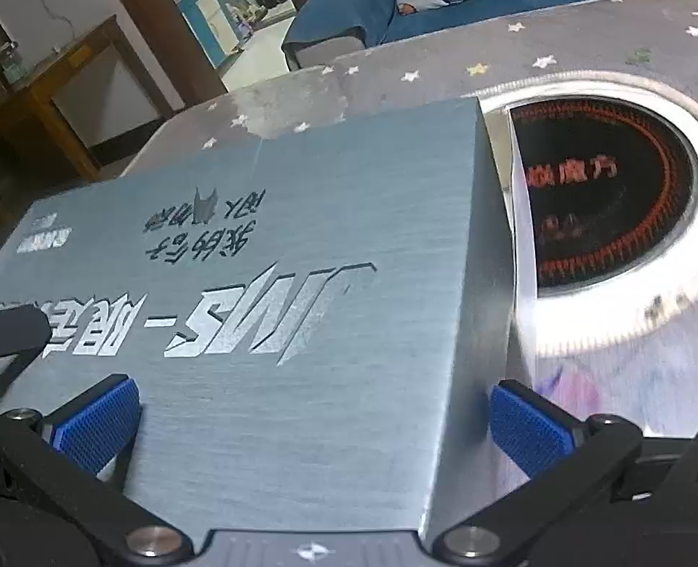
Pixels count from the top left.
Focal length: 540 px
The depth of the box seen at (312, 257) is 15.2 cm.
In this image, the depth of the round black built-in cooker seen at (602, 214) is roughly 33.4 cm.
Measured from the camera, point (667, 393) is 23.2 cm away.
